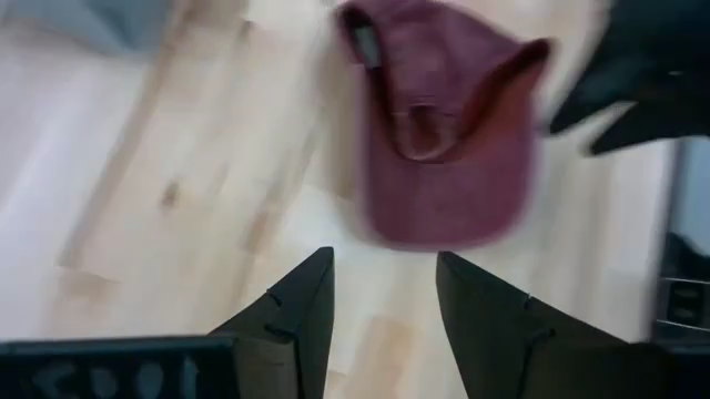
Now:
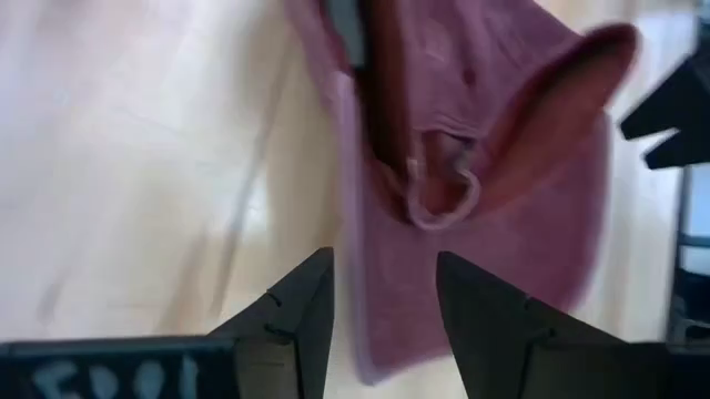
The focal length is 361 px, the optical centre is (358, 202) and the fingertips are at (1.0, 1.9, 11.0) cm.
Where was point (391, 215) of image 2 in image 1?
[391, 155]
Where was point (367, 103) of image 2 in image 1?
[378, 89]
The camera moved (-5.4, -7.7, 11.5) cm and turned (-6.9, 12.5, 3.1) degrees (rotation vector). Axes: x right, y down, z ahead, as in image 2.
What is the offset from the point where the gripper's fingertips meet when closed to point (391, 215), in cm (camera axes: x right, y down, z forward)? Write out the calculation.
Same point in image 1: (391, 155)
Lens distortion: small
Without the rotation = (391, 155) rotated by (6.9, -12.5, -3.1) degrees = (308, 110)
Parallax in y = 110 − 215 = -105 px
Pixels from centre = 110 − 202 = -92 px
Depth = (focal length × move down − pixels from centre × move ahead) ÷ parallax = (361 × (-7.7) − (-92) × 11.5) ÷ (-105) = (-2779.7 − (-1058)) ÷ (-105) = -1721.7 ÷ (-105) = 16.4 cm
Right of the camera = (x − centre x) × depth ÷ focal length = (391 − 358) × 16.4 ÷ 361 = 1.5 cm
Down from the camera = (y − centre y) × depth ÷ focal length = (215 − 202) × 16.4 ÷ 361 = 0.6 cm
Offset = (right, down, depth) − fingertips = (1.5, 0.6, 16.4) − (1.0, 1.9, 11.0) = (0.5, -1.3, 5.4) cm
Between the fingers? no
